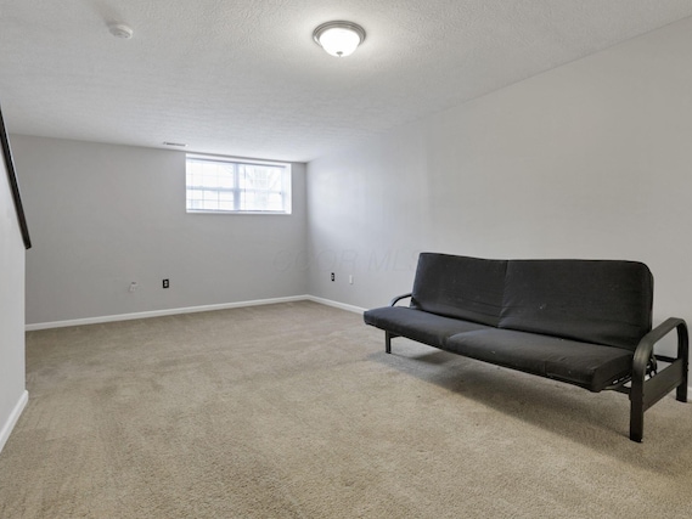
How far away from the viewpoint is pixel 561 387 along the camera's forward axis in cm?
259

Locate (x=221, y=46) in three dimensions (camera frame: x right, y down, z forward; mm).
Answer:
(-787, -1353, 2532)

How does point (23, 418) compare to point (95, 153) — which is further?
point (95, 153)

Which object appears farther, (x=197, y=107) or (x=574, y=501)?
(x=197, y=107)

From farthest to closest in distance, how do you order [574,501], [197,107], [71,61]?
[197,107]
[71,61]
[574,501]

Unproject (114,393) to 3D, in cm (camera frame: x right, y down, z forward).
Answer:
(-151, 87, 261)

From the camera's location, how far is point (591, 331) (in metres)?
2.35

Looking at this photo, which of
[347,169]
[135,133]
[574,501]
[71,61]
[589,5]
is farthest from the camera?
[347,169]

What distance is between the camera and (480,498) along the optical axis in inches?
59.3

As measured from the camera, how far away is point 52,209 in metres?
4.62

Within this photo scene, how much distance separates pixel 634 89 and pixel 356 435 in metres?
2.72

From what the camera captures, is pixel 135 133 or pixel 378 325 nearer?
pixel 378 325

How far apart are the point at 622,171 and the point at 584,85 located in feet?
2.25

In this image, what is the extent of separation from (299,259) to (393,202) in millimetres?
2323

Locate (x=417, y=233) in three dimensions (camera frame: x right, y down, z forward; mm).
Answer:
(766, -272, 4220)

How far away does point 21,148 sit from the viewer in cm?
444

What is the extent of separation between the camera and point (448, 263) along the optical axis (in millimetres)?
3348

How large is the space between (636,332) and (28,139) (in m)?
5.91

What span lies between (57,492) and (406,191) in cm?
370

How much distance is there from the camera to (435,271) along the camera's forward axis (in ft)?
11.2

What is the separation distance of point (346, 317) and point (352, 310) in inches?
15.8

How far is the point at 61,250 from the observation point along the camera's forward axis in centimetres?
469

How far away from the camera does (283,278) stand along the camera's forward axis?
6227 mm
